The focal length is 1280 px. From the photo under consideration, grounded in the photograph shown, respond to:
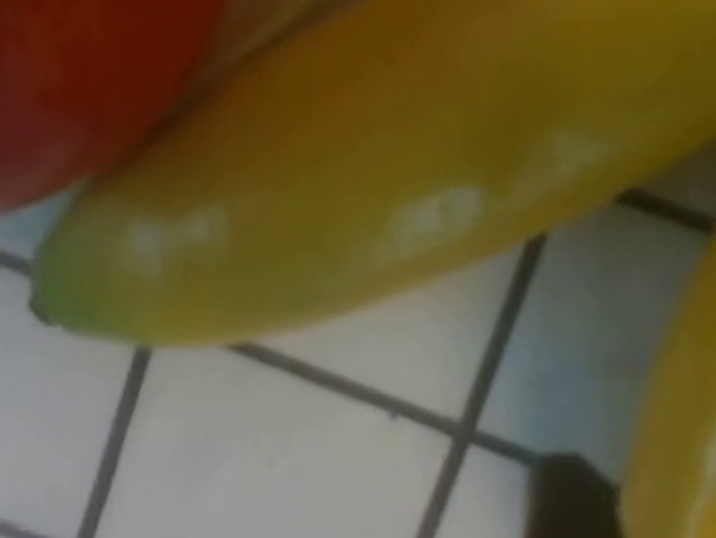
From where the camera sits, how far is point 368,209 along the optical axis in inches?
6.08

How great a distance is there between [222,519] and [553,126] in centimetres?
9.3

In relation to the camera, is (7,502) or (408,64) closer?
(408,64)

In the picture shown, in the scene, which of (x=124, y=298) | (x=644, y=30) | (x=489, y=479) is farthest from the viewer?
(x=489, y=479)

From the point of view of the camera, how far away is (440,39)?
5.92 inches

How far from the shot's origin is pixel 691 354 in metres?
0.15

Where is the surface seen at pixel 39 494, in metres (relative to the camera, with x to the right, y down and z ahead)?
(-0.052, 0.037, 0.212)

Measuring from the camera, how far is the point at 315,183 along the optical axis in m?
0.15

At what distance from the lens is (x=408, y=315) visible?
194 mm

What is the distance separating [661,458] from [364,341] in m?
0.06

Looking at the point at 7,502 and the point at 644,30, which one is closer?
the point at 644,30

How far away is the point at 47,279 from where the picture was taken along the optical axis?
0.574 feet

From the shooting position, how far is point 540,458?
7.59 inches

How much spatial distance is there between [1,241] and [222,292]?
2.17 inches

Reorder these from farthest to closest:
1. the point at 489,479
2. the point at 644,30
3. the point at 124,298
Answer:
1. the point at 489,479
2. the point at 124,298
3. the point at 644,30

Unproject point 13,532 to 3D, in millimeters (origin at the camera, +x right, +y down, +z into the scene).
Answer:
(-57, 44, 215)

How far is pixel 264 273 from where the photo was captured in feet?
0.53

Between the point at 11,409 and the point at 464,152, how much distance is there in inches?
3.78

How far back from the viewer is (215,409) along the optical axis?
0.661 feet

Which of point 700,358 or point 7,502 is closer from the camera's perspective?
point 700,358

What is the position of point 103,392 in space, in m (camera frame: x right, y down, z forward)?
(-0.040, 0.020, 0.205)

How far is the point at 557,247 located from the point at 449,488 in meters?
0.04

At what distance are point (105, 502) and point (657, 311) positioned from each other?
0.09 meters
